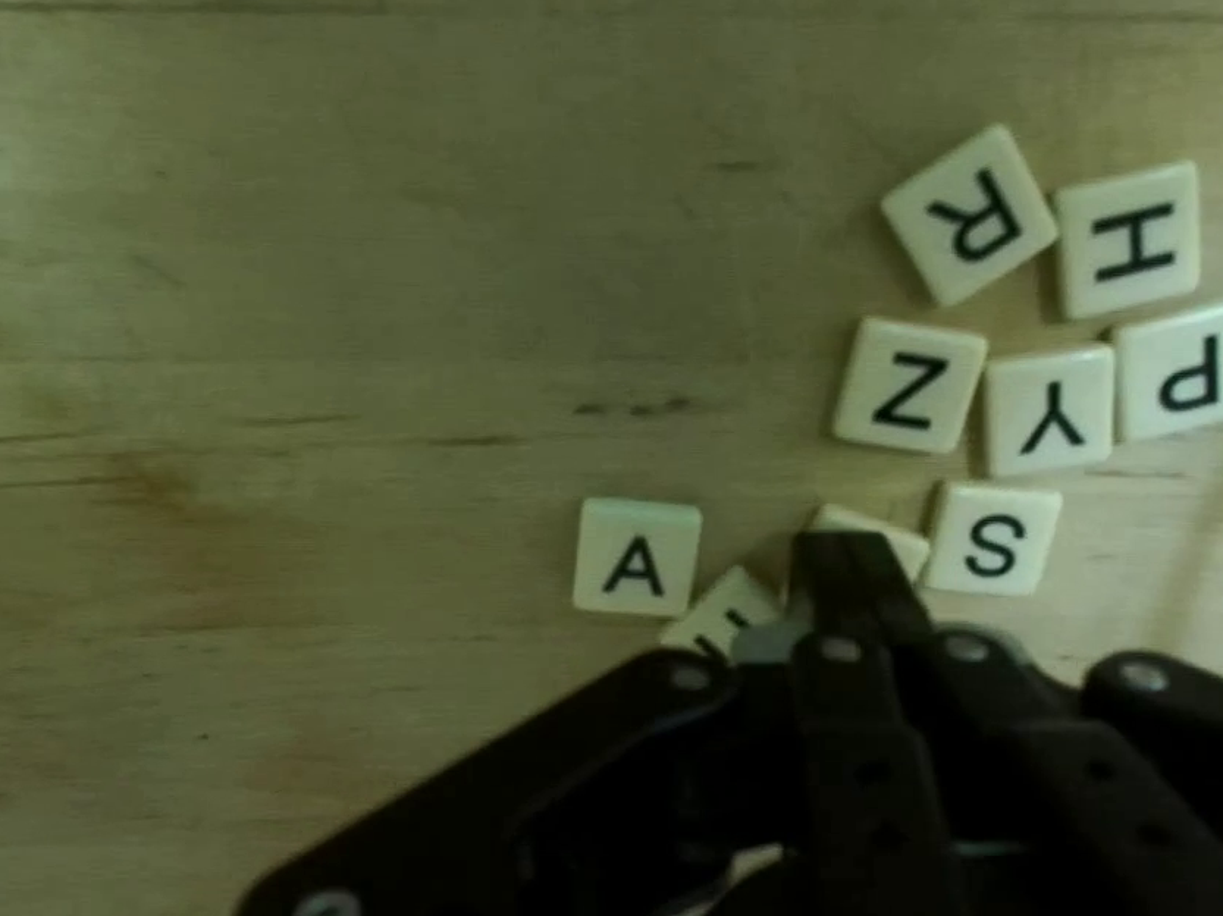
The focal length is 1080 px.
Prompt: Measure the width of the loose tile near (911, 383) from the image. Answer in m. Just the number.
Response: 0.020

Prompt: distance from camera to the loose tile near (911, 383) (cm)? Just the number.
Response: 15.9

